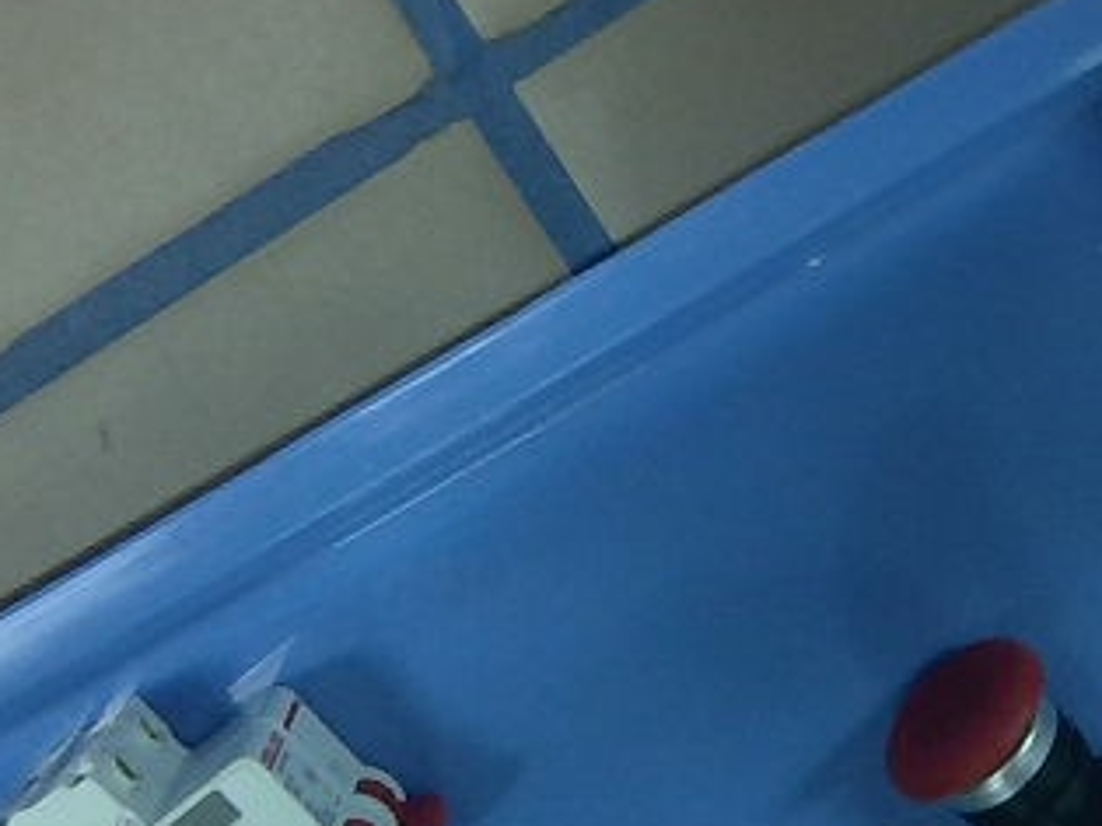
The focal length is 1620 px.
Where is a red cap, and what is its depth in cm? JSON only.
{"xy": [967, 712], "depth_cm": 29.8}
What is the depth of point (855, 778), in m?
0.317
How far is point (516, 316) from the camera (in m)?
0.270
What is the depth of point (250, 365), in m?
0.278
